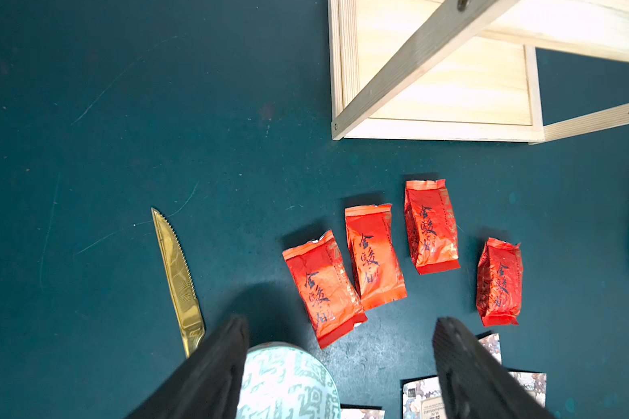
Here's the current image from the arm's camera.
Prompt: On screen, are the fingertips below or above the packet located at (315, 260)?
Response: below

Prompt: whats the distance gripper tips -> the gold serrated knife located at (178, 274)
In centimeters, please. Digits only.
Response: 22

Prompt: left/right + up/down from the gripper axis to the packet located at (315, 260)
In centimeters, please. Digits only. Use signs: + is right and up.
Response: (-3, -10)

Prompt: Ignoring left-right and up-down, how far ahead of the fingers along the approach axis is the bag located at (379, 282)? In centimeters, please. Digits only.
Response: 15

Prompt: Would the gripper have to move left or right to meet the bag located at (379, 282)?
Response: right

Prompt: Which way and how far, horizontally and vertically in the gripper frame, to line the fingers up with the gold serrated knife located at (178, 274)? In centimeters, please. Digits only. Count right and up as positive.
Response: (-15, -10)

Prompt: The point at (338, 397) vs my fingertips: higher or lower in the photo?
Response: lower

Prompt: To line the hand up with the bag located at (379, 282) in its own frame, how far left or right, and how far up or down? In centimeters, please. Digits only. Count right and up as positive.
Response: (4, -13)

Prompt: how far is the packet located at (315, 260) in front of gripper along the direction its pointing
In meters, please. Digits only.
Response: 0.15

